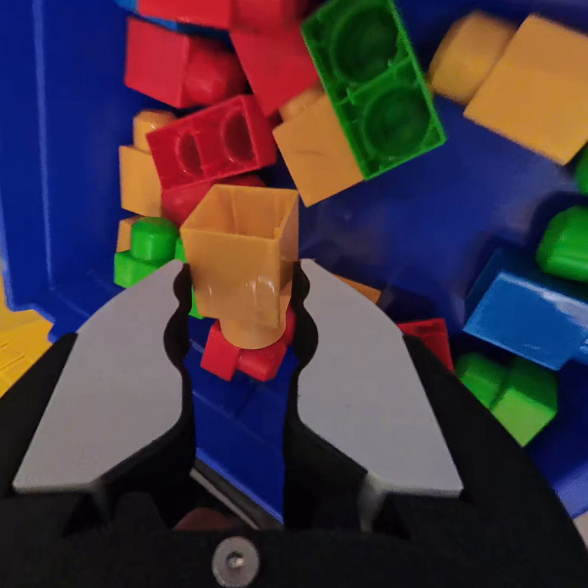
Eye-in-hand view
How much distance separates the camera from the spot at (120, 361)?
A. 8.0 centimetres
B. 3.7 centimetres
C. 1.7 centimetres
A
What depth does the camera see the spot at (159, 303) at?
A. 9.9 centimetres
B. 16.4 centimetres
A
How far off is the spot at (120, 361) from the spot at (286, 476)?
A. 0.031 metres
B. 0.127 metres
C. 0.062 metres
B
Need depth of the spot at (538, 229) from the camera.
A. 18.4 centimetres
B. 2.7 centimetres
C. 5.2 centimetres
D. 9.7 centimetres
A
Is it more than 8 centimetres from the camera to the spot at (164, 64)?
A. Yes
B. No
A
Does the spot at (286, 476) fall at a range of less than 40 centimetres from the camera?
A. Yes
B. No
A
